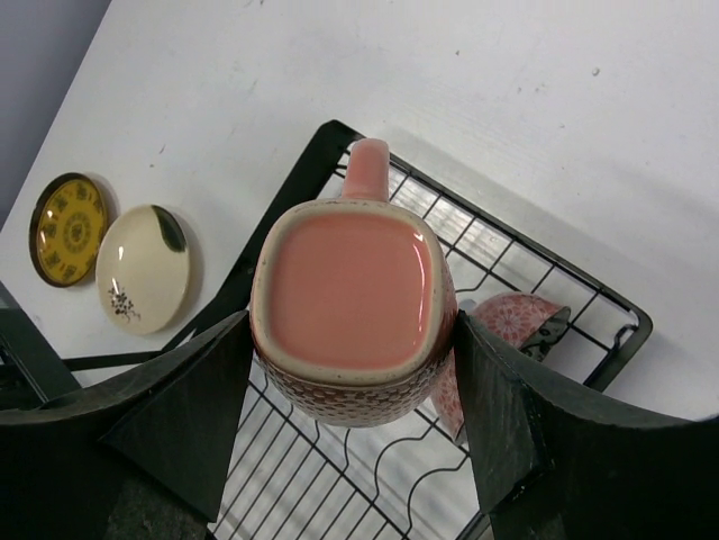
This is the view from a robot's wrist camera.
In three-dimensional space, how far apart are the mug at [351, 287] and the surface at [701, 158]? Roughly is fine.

0.33 metres

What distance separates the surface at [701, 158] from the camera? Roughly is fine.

0.32 metres

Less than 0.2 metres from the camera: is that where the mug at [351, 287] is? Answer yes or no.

Yes

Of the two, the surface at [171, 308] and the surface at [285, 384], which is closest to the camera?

The surface at [285, 384]

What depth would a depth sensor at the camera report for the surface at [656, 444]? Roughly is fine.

0.04 metres

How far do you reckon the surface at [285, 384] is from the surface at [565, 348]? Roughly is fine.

0.28 metres

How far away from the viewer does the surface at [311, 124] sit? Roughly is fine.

0.46 metres

